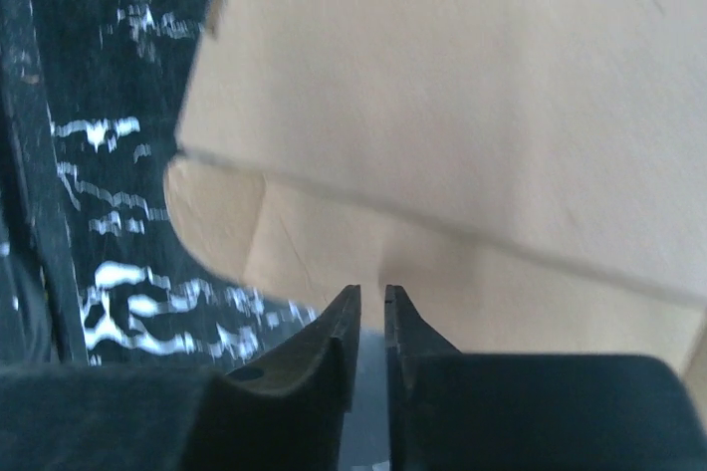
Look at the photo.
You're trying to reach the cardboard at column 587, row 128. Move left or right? right
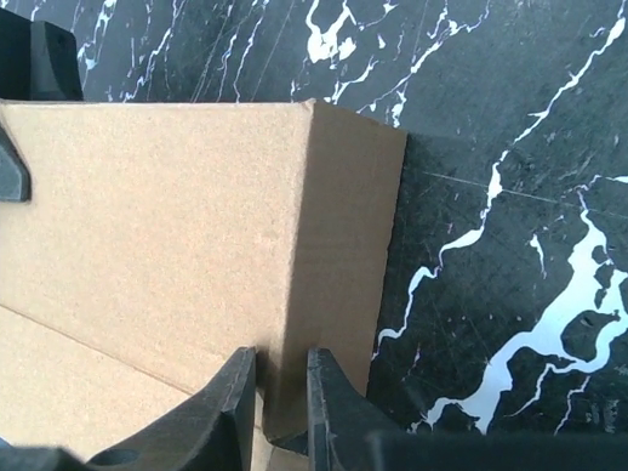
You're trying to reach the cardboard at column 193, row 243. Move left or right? left
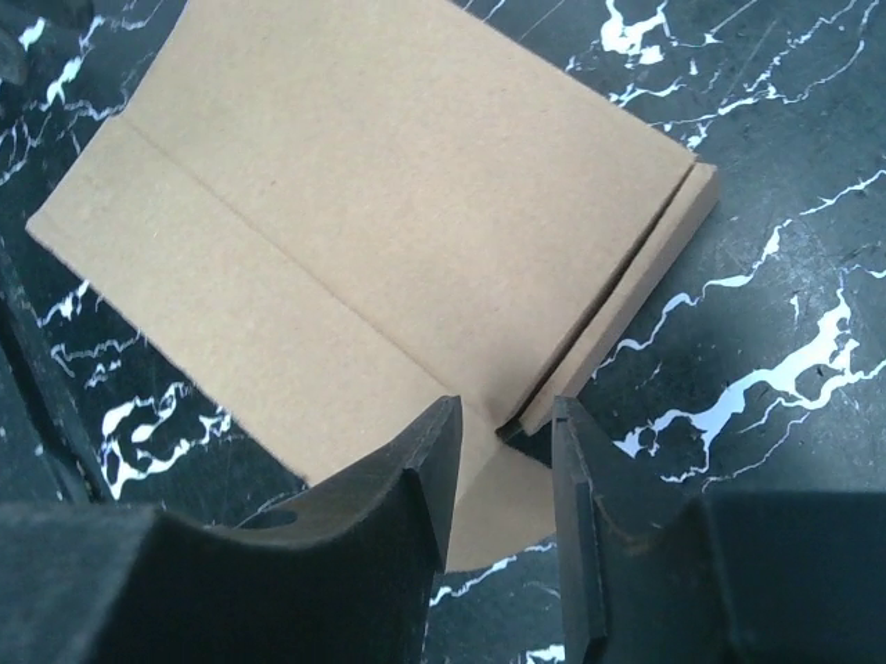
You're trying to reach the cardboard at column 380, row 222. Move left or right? left
